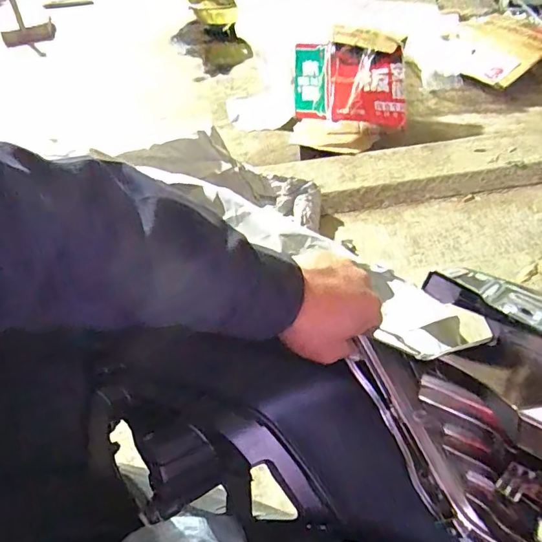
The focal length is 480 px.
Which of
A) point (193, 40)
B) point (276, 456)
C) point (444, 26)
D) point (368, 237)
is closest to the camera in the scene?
point (276, 456)

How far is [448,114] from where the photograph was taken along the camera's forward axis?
1579 mm

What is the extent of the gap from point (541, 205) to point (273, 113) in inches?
34.69

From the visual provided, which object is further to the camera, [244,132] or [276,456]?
[244,132]

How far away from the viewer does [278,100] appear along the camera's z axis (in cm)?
164.6

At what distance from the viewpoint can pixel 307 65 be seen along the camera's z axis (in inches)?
58.31

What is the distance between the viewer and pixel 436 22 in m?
1.82

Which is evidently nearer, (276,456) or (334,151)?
(276,456)

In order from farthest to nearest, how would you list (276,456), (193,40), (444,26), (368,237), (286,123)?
(193,40)
(444,26)
(286,123)
(368,237)
(276,456)

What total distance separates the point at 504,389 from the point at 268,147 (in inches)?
47.68

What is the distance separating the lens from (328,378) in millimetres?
554

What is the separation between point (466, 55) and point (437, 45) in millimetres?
123

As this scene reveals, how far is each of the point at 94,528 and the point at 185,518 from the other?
0.16 meters

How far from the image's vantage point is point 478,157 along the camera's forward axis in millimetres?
1335

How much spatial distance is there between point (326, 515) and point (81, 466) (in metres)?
0.34

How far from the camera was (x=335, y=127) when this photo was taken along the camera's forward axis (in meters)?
1.44

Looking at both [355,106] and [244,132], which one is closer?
[355,106]

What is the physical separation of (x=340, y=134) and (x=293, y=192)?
0.36 meters

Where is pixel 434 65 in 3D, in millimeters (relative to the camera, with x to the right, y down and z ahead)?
(585, -738, 1709)

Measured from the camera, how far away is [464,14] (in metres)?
2.25

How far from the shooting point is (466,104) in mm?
1607

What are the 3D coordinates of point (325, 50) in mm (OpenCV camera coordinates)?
(171, -688, 1489)

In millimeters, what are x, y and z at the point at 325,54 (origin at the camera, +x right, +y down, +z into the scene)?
(169, -677, 1489)
